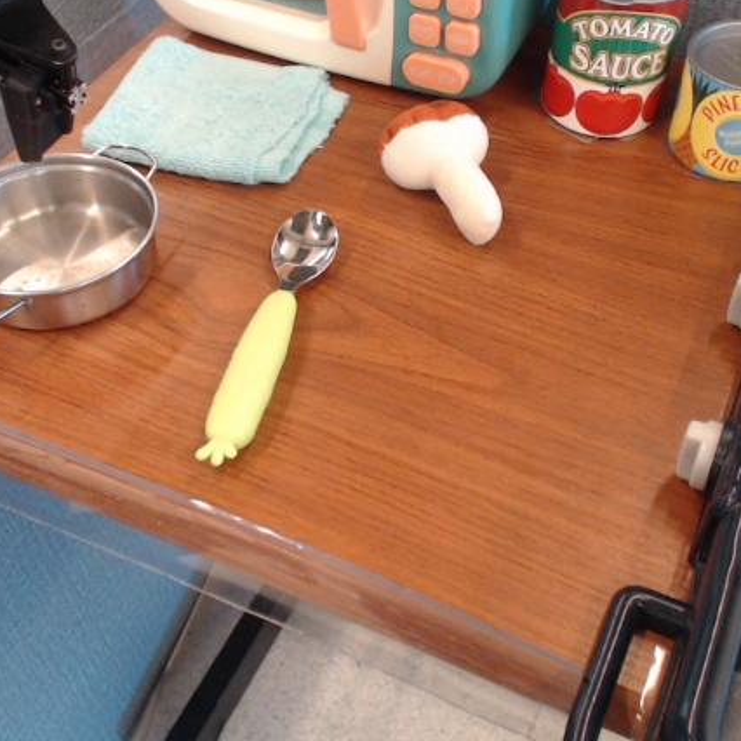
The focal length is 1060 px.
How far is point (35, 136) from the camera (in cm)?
42.3
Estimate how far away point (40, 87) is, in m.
0.404
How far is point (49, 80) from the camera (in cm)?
40.7
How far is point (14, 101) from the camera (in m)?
0.407
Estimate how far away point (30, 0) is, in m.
0.403
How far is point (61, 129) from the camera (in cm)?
45.1
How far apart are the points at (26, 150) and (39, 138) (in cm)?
1.3
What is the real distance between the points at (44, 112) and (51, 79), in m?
0.014
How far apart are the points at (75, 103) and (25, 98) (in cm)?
1.9
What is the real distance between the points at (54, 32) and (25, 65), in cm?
1.7
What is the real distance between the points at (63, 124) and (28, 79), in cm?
4.7
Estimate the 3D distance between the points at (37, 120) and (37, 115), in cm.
0.3
